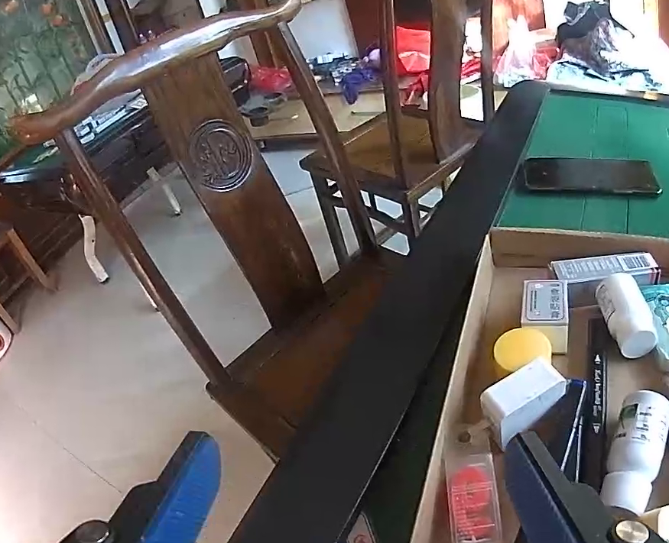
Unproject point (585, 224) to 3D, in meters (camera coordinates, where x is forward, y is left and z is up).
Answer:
(0.410, -0.242, 0.049)

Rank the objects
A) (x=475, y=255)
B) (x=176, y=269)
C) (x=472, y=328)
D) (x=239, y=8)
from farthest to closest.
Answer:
(x=239, y=8) > (x=176, y=269) > (x=475, y=255) > (x=472, y=328)

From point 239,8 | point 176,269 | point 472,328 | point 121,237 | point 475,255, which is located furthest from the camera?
point 239,8

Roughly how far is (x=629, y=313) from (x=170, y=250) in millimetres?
2106

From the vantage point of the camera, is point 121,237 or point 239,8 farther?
point 239,8

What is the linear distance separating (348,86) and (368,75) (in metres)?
0.133

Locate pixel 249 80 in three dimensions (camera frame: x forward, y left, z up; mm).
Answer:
(1732, 339, 755)

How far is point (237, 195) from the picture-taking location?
0.658 meters

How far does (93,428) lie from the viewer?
4.569 feet

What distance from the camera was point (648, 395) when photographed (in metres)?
0.222

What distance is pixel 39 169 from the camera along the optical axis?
135.3 centimetres

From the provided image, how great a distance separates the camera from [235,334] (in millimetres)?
1571

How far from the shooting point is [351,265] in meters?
0.860

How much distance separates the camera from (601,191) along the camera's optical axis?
436 millimetres

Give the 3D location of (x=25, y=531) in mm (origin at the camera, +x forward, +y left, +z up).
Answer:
(1114, 1029, -812)

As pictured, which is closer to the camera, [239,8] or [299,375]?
[299,375]

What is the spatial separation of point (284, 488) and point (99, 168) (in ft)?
4.132

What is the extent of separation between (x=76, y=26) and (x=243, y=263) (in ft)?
9.235

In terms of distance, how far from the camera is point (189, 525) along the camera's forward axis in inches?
3.39

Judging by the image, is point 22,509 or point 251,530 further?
point 22,509

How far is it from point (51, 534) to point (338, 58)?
258.9 centimetres

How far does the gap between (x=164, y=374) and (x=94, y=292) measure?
85.0cm

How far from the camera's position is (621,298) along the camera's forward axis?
28.5cm
